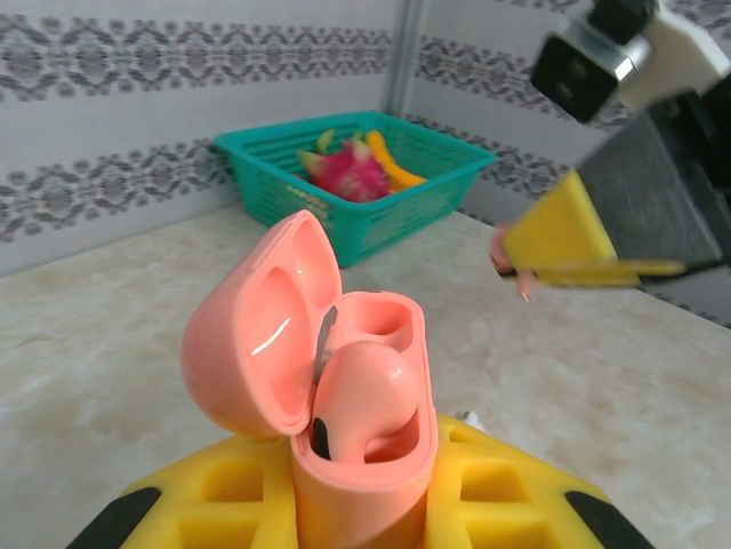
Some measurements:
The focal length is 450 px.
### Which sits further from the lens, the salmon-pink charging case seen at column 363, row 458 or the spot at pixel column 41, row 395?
That would be the spot at pixel column 41, row 395.

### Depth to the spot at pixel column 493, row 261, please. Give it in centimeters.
It's about 19.9 cm away.

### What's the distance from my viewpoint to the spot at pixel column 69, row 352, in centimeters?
It's roughly 38.9 cm from the lens.

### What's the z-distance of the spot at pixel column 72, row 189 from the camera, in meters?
Depth: 0.477 m.

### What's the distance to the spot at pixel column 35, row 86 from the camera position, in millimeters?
Somewhere near 413 mm.

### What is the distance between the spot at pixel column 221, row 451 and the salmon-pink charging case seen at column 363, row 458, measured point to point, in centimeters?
Approximately 2.5 cm.

